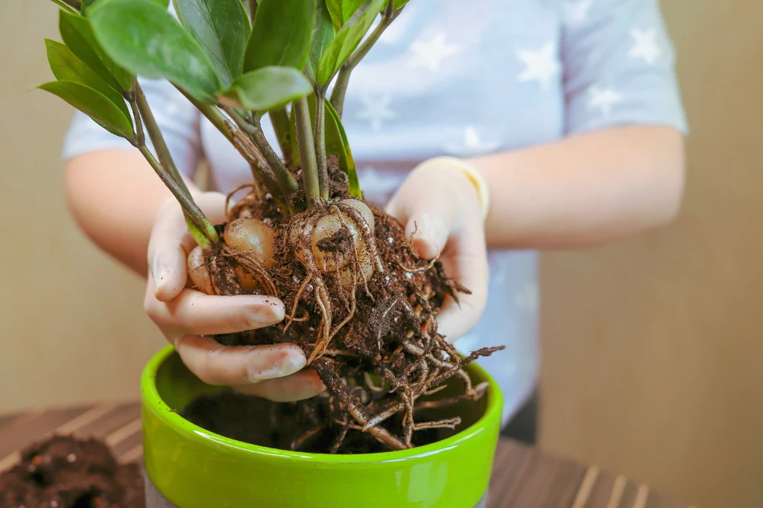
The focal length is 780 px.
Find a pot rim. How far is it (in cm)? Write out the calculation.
Location: (311, 456)
Opposite edges: (144, 405), (488, 430)
Size in the image = √((488 - 144)² + (430 - 405)²) = 345 px
Actual size ≈ 19.3 cm
Depth = focal length × actual size / size in the image = 780 × 19.3 / 345 = 43.6 cm
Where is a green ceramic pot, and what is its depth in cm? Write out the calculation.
Location: (306, 474)
Opposite edges: (144, 447), (489, 471)
Size in the image = √((489 - 144)² + (471 - 447)²) = 346 px
Actual size ≈ 19.0 cm
Depth = focal length × actual size / size in the image = 780 × 19.0 / 346 = 42.8 cm
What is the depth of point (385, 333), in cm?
46.7
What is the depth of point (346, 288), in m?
0.467
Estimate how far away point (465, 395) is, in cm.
51.8
